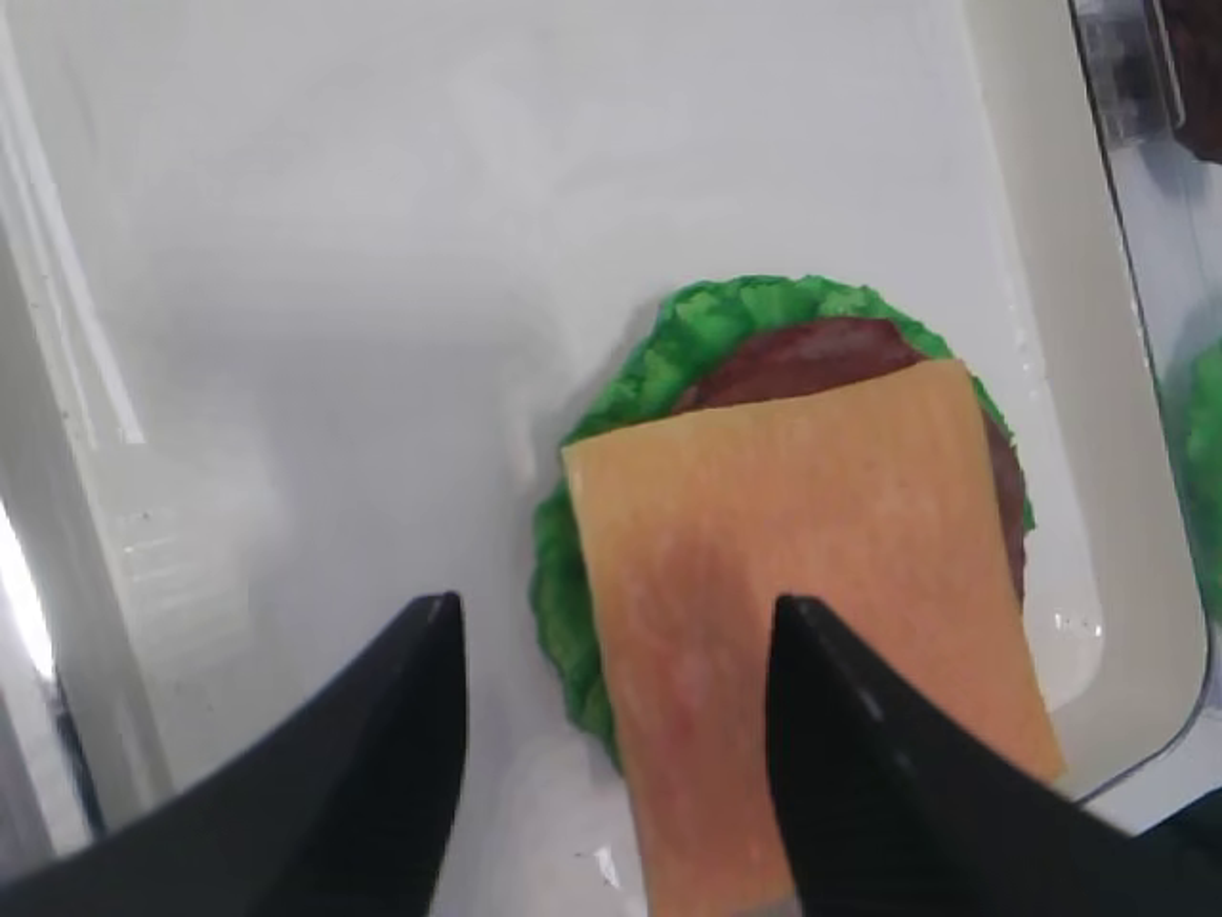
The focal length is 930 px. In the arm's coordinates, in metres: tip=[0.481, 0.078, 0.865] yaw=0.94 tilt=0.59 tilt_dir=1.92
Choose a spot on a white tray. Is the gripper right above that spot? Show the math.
White tray: at (340, 249)
Going straight down, the gripper lands at: (480, 589)
Error right in the picture ≈ -0.030 m
Error up in the picture ≈ 0.068 m
Picture right, in the arm's axes = (cos(yaw), sin(yaw)) = (cos(0.94), sin(0.94)) = (0.590, 0.808)
Picture up, in the arm's axes = (-sin(yaw), cos(yaw)) = (-0.808, 0.590)
Move = error right * picture right + error up * picture up = -0.030 * (0.590, 0.808) + 0.068 * (-0.808, 0.590) = (-0.073, 0.016) m
New position = tip + move = (0.481, 0.078) + (-0.073, 0.016) = (0.408, 0.094) m
Distance to move = sqrt((-0.073)^2 + 0.016^2) = 0.075 m
Lined up (within 0.02 m)? 0.075 >= 0.02, so no
